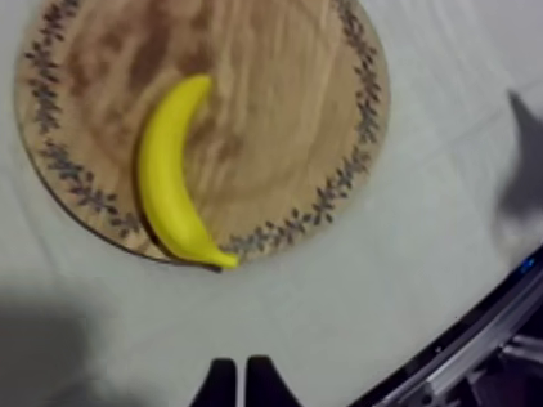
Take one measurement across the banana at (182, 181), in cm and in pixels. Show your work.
True span ~ 13.2 cm
Edges: (169, 93), (194, 261)
Apparent span = sqrt((194 - 169)**2 + (261 - 93)**2) = 170 px
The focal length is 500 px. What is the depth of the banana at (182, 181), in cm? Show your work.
Distance from the camera = focal length * true span / apparent span = 500 * 13.2 / 170 = 38.8 cm
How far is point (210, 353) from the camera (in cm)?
39.0
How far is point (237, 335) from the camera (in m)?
0.394
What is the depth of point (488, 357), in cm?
42.4
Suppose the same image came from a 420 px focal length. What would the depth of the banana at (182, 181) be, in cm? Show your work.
Distance from the camera = focal length * true span / apparent span = 420 * 13.2 / 170 = 32.6 cm
